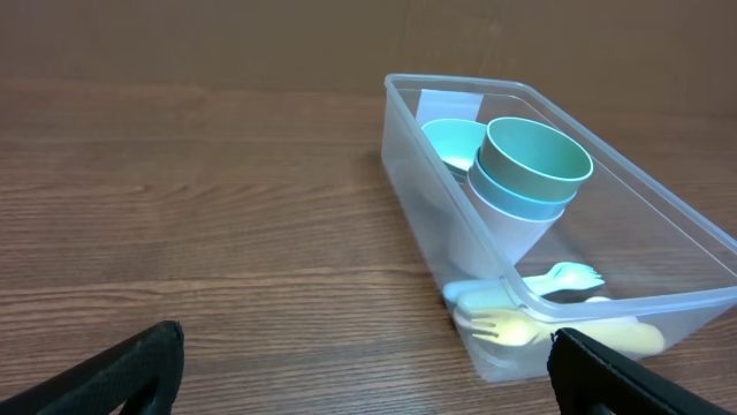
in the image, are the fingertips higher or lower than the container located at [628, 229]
lower
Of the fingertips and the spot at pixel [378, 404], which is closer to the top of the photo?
the fingertips
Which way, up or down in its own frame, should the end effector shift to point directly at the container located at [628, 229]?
down
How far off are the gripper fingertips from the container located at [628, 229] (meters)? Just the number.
0.319
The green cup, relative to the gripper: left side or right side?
right
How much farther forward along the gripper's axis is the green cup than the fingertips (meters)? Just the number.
0.204
